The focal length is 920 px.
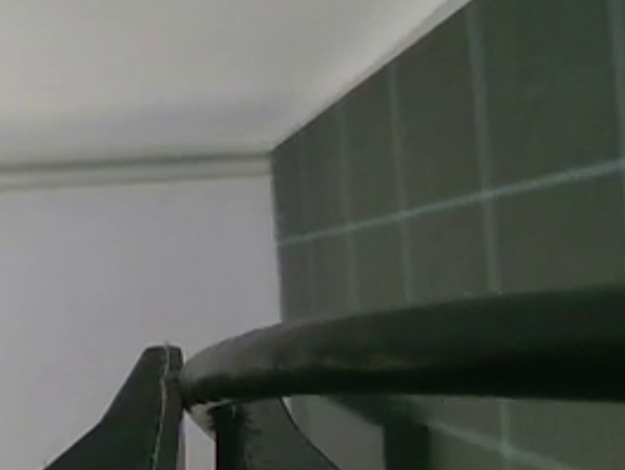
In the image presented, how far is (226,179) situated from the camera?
0.856 metres

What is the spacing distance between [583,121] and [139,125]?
0.467 meters

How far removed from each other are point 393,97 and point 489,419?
0.645 ft

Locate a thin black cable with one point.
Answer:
(593, 337)

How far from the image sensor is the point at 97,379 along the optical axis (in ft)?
2.700

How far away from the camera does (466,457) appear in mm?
456

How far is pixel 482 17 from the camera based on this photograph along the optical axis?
41.5 centimetres

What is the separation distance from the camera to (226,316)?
2.790 ft

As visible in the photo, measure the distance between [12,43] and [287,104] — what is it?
0.780 feet

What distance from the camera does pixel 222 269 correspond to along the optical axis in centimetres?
85.1

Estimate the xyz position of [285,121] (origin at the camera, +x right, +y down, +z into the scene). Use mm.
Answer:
(-23, -90, 737)

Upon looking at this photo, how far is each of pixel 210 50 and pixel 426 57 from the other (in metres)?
0.127

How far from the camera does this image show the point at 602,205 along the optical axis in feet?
1.080

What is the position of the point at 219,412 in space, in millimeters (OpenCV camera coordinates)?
(-11, 21, 106)

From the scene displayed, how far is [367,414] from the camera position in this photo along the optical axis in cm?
55.6
